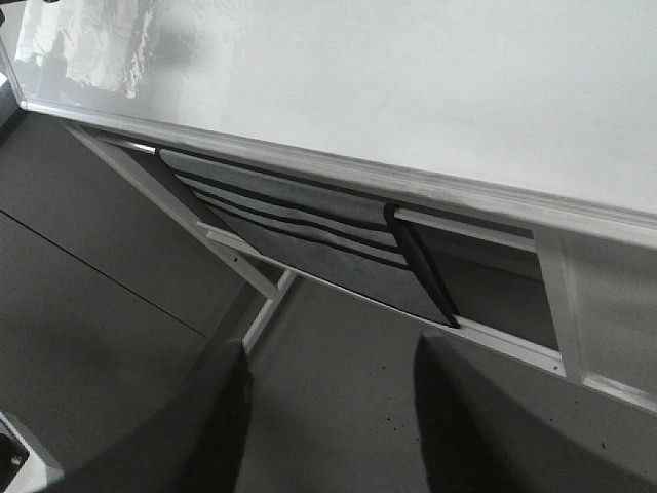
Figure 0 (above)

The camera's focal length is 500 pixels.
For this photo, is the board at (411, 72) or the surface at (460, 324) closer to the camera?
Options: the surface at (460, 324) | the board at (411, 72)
the board at (411, 72)
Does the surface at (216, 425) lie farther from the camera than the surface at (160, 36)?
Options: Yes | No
No
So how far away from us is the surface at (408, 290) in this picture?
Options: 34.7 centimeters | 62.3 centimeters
62.3 centimeters
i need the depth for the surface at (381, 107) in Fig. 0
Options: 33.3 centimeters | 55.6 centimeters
33.3 centimeters
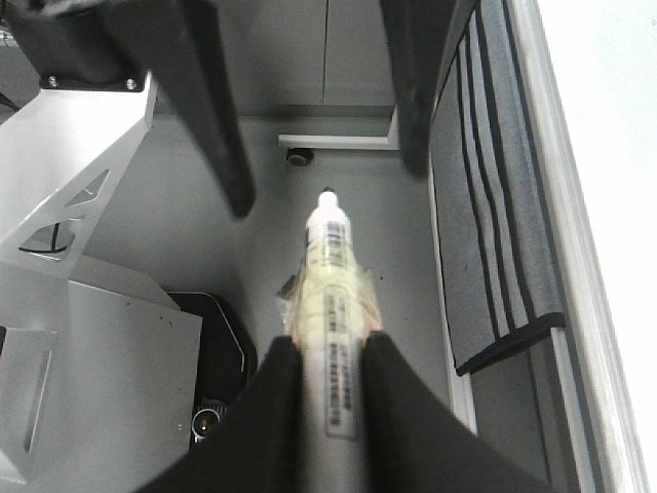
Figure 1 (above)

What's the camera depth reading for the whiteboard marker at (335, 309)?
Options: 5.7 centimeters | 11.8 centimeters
11.8 centimeters
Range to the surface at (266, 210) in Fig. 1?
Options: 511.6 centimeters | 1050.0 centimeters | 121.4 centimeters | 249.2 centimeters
121.4 centimeters
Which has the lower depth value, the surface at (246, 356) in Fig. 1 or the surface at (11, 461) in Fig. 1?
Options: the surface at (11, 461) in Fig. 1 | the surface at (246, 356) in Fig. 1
the surface at (11, 461) in Fig. 1
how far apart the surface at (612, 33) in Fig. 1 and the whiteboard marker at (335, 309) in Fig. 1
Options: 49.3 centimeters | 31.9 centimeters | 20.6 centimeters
31.9 centimeters
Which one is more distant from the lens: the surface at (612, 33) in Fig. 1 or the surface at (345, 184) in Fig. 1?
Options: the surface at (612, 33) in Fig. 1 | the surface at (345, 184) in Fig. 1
the surface at (345, 184) in Fig. 1
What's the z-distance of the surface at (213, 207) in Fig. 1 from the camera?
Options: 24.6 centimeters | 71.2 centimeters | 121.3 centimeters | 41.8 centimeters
121.3 centimeters
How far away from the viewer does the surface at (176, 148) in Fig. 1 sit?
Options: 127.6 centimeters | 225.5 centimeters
127.6 centimeters
